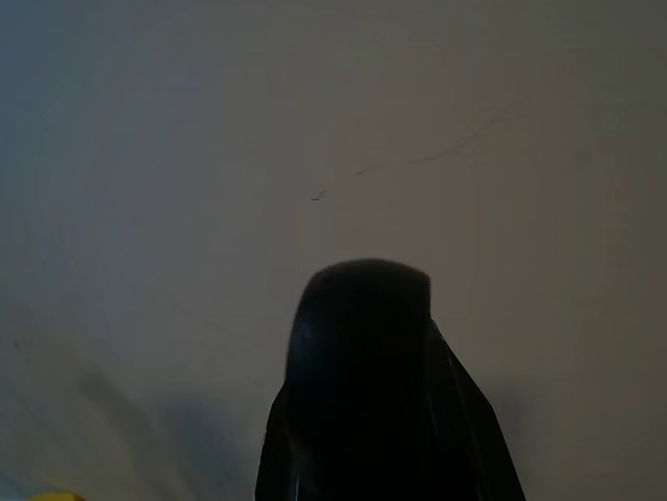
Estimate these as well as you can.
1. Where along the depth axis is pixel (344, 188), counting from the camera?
23.9 centimeters
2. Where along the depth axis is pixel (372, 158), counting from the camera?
22.9 centimeters
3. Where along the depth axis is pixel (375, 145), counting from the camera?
22.6 centimeters
